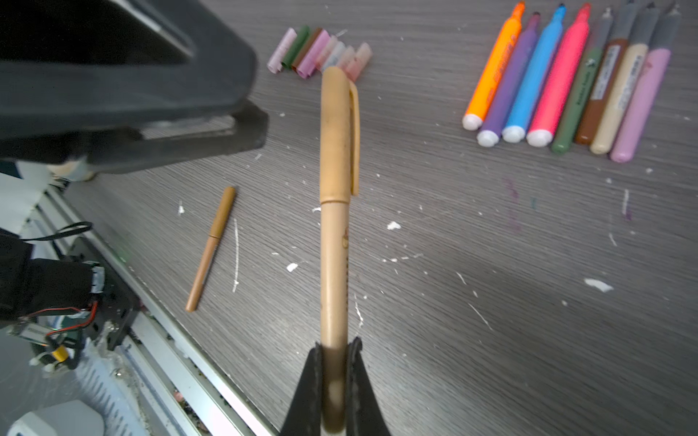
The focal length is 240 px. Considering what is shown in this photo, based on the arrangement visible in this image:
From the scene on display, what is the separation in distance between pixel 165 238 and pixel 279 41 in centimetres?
29.8

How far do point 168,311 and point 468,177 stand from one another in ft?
1.142

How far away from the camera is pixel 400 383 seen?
0.185m

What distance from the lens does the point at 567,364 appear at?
155mm

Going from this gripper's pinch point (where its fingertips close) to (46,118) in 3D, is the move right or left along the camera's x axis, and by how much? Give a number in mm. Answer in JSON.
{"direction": "left", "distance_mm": 60}

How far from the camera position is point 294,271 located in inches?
9.51

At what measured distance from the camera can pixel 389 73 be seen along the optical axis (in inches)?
10.31

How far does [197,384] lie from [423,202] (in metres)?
0.278

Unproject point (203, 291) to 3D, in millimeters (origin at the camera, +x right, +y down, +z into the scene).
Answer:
(-149, 76, 278)

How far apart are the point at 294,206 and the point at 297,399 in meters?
0.204

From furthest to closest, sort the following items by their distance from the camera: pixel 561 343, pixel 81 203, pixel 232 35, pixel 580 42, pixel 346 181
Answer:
pixel 81 203
pixel 580 42
pixel 561 343
pixel 346 181
pixel 232 35

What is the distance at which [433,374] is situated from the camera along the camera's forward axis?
17.9cm

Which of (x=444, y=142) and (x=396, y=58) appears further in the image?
(x=396, y=58)

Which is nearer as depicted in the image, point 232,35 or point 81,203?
point 232,35

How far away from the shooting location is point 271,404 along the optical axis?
0.709ft

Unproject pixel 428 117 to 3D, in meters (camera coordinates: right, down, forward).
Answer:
(0.090, -0.092, 0.232)

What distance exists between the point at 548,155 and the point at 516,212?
0.049 meters

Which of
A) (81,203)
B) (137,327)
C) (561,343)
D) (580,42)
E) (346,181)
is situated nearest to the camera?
(346,181)

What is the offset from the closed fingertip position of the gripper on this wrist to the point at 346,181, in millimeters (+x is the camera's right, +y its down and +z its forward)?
(6, -65, 3)

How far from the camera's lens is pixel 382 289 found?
20.7 cm

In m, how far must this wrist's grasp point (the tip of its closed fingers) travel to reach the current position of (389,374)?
0.121

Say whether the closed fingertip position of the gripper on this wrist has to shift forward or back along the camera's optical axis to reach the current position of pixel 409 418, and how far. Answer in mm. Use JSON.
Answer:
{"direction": "forward", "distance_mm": 83}

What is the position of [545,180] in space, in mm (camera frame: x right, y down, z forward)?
(160, -28, 185)

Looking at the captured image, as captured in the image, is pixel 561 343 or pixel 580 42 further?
pixel 580 42

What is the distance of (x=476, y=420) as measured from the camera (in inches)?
6.44

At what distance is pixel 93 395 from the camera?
0.950ft

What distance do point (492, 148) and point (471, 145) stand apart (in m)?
0.016
